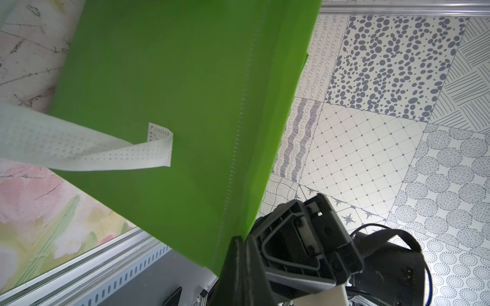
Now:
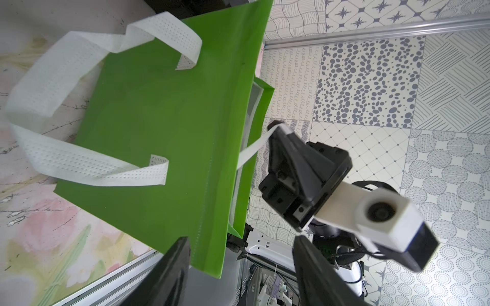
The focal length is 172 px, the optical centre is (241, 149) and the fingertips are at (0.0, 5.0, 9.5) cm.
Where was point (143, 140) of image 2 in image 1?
[139, 101]
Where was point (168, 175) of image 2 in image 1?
[173, 153]
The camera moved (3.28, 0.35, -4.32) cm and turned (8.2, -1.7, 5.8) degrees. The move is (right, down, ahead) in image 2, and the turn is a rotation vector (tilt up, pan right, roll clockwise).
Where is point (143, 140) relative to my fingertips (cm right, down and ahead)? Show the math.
Match in image 1: (139, 101)
Lens distortion: small
Corrected for the turn = (139, 101) rotated by (-8.2, 1.7, -5.8) degrees = (145, 137)
Shift in y = 137 - 140 = -3 px, too small to triangulate
Depth by eye: about 19.2 cm
Right of the camera: about -11.0 cm
Down from the camera: about -0.8 cm
From the fingertips = (right, down, depth) - fingertips = (-11.0, -0.8, 19.2) - (0.0, 5.0, 9.5) = (-11.0, -5.8, 9.7) cm
Between the fingers? no
